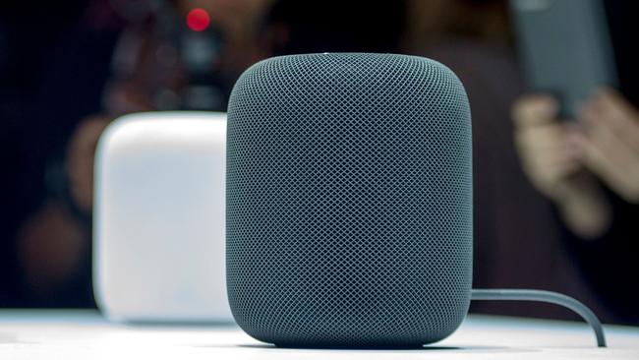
Tell me the distance from the viewpoint to the black mesh speaker at <348, 201>. No need to be exact. Write numbers in words.
Answer: Thirty-six inches.
I want to know how far pixel <494, 120> is from the camera. No need to be exact. Write numbers in words.
Answer: Sixty-five inches.
The black mesh speaker at <348, 201> and the white speaker device at <160, 218>: distance? No need to be exact. Write numbers in words.
Answer: Fifteen inches.
Determine whether the white speaker device at <160, 218> is positioned at a distance of less than 30 inches from the camera. (Y/N)
Answer: N.
If I'm looking through this camera, how far away is pixel <235, 261>? No need to be exact. Write numbers in words.
Answer: Thirty-eight inches.
What distance separates pixel <553, 104> from the camera? No need to be exact. Write numbers in words.
Answer: Fifty-nine inches.
Calculate the distance from pixel <553, 104> to pixel <235, 261>. No need to be exact. Write numbers in words.
Answer: Twenty-four inches.
Range to pixel <407, 307>? No need to be exact. Write numbers in words.
Answer: Thirty-seven inches.
